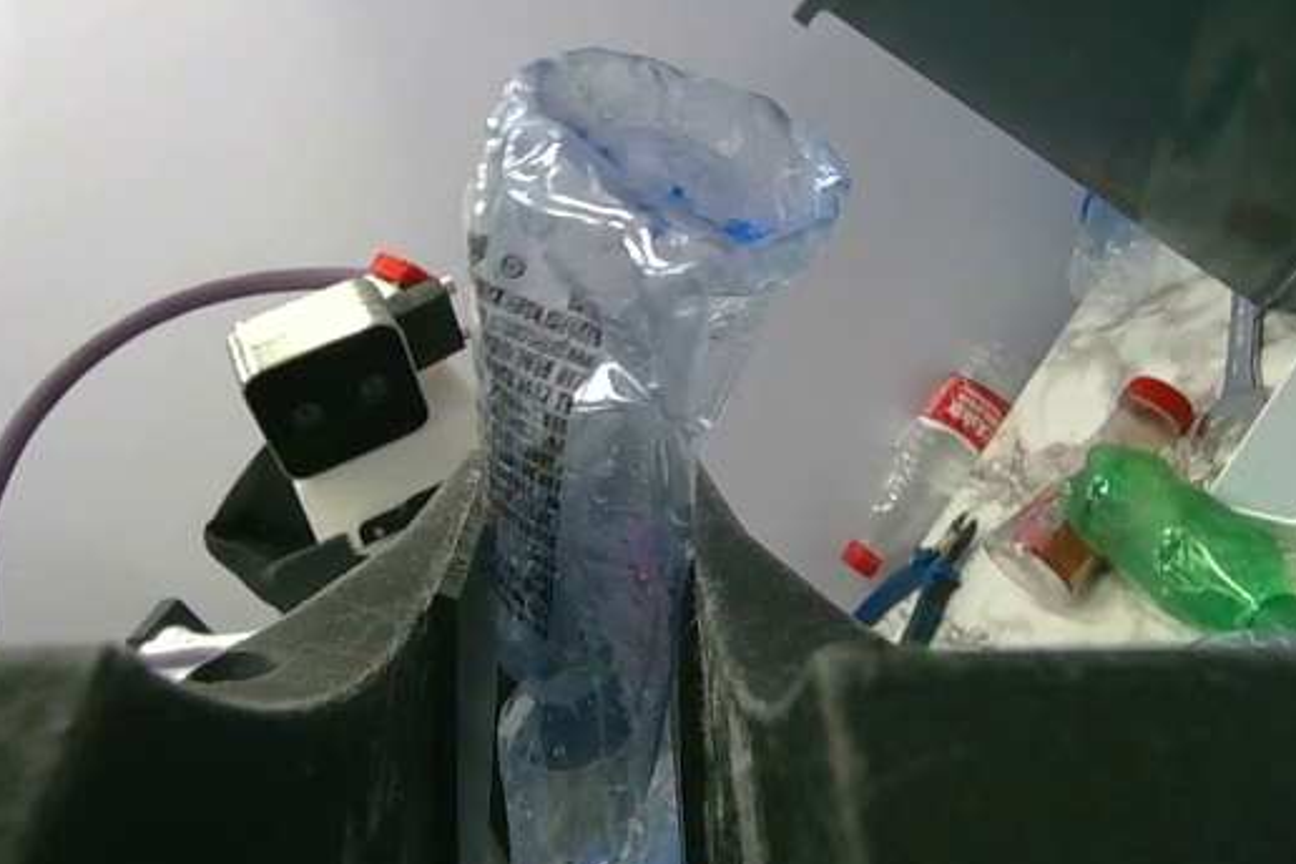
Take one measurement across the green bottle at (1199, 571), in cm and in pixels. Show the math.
Real size ≈ 5.7 cm
Opposite edges: (1171, 614), (1237, 514)
Apparent size = √((1237 - 1171)² + (614 - 514)²) = 120 px
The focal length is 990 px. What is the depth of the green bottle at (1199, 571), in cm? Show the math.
Distance = focal length × real size / apparent size = 990 × 5.7 / 120 = 47.0 cm
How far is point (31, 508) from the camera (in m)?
0.753
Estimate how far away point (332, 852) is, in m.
0.058
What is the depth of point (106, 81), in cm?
79.1
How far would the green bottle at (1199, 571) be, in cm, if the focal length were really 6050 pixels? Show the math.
Distance = focal length × real size / apparent size = 6050 × 5.7 / 120 = 287.4 cm
